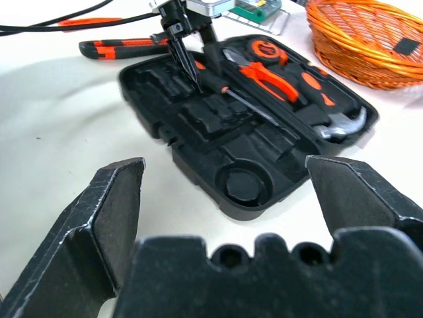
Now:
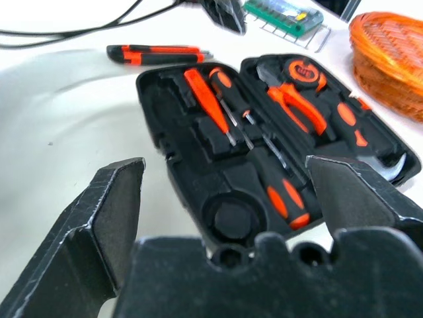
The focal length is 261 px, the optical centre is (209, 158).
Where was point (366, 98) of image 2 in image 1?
[326, 69]
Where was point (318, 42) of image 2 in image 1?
[280, 25]
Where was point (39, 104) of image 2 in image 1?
[21, 104]
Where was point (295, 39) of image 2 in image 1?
[258, 24]
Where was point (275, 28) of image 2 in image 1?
[238, 16]
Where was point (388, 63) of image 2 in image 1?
[343, 37]
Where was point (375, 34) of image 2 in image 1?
[329, 13]
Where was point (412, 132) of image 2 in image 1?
[370, 96]
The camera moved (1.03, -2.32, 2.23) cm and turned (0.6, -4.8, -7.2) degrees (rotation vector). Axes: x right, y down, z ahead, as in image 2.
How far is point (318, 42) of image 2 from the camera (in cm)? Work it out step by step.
In image 1: (280, 25)
Lens distortion: small
With the camera's turn undone = (280, 25) rotated by (-0.6, 4.8, 7.2) degrees = (320, 36)
Disparity in y = 36 - 42 = -6 px, too small to triangulate
Depth by eye: about 50.5 cm
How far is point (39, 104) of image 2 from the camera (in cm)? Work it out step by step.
In image 1: (21, 104)
Lens distortion: small
With the camera's turn undone = (21, 104) rotated by (-0.6, 4.8, 7.2) degrees = (60, 89)
Disparity in x = 60 - 39 = 21 px
Pixels from centre = 60 - 209 = -149 px
Depth = (focal length * move right - pixels from centre * move ahead) / disparity = (261 * 1.03 - (-149) * 2.23) / 21 = (268.83 - (-332.27)) / 21 = 601.1 / 21 = 28.6 cm
